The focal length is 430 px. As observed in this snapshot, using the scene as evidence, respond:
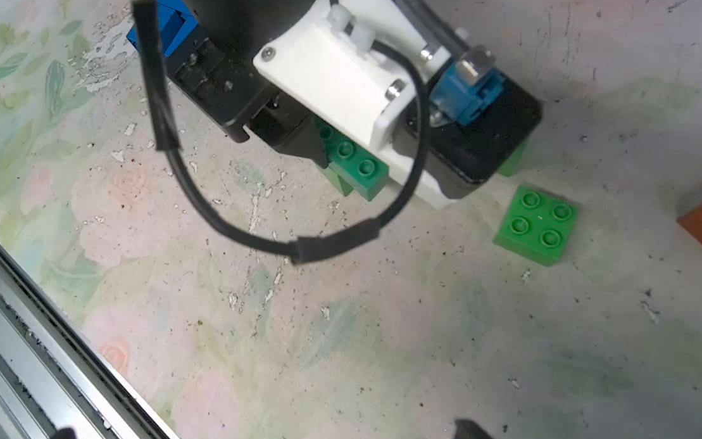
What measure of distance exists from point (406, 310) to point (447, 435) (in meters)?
0.065

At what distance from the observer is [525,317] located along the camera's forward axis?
0.275m

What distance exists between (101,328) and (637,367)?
0.334 m

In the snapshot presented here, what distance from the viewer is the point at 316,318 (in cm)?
28.5

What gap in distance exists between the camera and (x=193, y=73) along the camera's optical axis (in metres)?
0.185

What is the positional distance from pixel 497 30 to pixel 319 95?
0.214 meters

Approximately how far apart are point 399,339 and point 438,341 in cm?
2.2

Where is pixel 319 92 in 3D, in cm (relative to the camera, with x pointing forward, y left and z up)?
(16.0, 1.3, 4.4)

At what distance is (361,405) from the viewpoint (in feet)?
0.885

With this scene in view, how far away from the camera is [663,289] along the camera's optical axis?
0.273m

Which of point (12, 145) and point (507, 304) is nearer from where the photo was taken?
point (507, 304)

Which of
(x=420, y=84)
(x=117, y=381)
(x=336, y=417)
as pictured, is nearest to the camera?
(x=420, y=84)

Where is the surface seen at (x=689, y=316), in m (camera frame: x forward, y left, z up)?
(0.269, -0.168, -0.045)

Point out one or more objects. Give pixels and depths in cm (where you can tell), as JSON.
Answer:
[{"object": "green square", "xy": [535, 226], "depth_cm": 27.2}, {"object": "held brick", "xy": [355, 163]}]

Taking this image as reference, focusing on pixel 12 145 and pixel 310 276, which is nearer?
pixel 310 276

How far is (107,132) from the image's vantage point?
13.51 inches

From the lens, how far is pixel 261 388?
10.89 inches

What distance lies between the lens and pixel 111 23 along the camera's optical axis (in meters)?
0.378
